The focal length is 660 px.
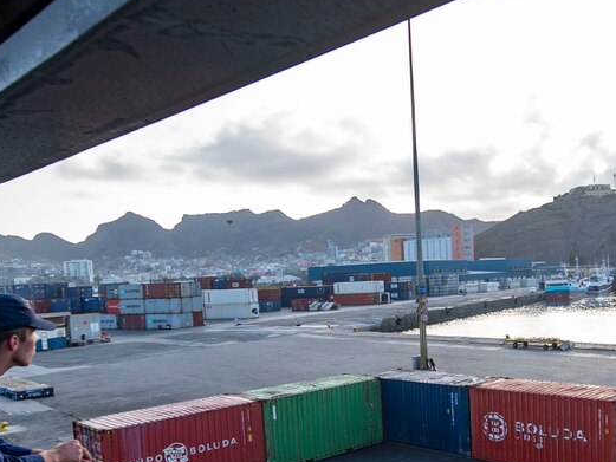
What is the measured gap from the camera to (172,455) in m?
17.5

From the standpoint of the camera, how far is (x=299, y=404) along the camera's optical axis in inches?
782

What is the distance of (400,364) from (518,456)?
19.2 m

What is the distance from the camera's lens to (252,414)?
1893cm

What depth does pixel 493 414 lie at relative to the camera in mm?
18079

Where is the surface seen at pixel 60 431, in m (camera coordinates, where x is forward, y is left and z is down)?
(25.79, 9.06, 7.80)

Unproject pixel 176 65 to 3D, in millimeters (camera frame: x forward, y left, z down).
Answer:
(3766, 630, -814)

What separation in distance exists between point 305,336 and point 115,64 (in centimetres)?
5144

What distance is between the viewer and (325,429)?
20180mm

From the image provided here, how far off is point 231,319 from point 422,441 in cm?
5942

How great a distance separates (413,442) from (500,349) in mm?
23635

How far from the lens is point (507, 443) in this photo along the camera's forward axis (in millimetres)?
17678

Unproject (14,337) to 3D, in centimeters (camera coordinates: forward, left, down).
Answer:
(490, 198, 79)

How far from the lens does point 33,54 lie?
378cm

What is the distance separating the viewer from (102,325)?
75618 mm

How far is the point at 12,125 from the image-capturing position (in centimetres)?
480
